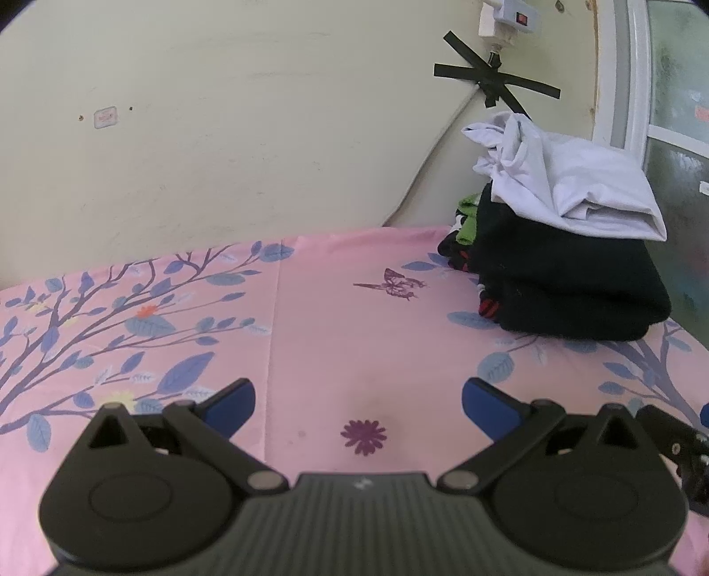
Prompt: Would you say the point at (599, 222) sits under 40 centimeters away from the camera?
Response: yes

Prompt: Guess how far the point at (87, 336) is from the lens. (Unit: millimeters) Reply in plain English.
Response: The z-distance from the camera to the point at (87, 336) is 245 millimeters.

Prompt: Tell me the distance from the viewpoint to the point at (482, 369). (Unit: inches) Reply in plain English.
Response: The point at (482, 369) is at a depth of 9.1 inches.

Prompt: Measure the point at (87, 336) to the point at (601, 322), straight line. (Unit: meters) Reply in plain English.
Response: The distance from the point at (87, 336) to the point at (601, 322) is 0.482 meters.

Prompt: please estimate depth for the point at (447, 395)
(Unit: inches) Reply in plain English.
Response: In camera coordinates, the point at (447, 395) has a depth of 8.2 inches.

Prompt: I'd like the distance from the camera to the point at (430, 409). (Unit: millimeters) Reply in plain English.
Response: The point at (430, 409) has a depth from the camera of 198 millimeters.

